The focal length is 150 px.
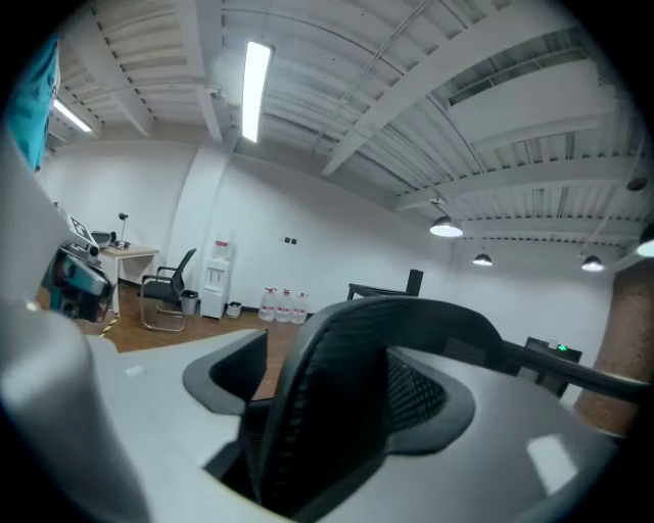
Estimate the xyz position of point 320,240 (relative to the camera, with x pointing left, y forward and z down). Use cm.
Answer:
(13.4, 288.3, -31.6)

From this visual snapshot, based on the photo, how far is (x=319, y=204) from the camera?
2.88m

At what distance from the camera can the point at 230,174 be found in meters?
2.30

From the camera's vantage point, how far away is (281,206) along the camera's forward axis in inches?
104.26

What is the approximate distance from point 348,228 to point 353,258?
625 mm

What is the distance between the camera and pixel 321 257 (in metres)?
2.89

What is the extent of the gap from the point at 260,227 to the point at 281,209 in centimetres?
49.1

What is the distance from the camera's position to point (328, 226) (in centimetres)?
292.9

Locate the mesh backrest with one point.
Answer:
(327, 410)

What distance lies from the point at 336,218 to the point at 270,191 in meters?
1.34

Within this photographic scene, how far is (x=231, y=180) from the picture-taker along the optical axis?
7.591ft

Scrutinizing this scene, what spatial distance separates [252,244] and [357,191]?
2340 millimetres

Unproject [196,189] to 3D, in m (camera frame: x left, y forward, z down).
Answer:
(2.240, 2.053, -1.165)

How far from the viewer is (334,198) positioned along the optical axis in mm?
2971

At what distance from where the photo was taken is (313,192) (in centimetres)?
283.4

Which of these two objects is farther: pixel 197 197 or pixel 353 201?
pixel 353 201
